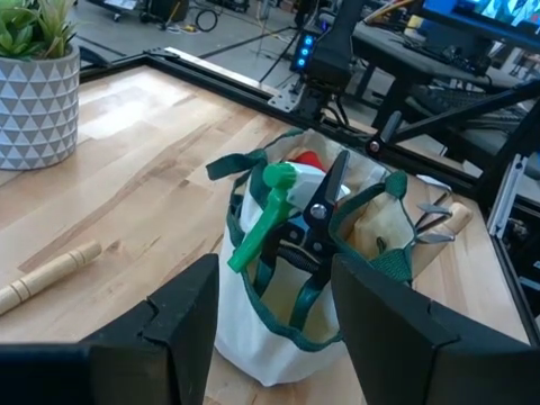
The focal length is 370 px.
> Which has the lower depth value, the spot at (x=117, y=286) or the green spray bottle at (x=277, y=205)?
green spray bottle at (x=277, y=205)
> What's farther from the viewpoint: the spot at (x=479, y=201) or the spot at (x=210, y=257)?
spot at (x=479, y=201)
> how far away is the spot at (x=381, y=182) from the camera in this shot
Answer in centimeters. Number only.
31.1
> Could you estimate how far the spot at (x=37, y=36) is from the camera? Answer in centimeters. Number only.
34.5
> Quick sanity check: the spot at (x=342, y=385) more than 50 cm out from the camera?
No
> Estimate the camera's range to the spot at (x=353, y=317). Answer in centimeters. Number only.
9.1
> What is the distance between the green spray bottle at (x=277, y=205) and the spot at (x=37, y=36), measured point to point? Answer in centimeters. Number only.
31.5
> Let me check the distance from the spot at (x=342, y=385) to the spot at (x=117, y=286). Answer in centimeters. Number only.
21.0
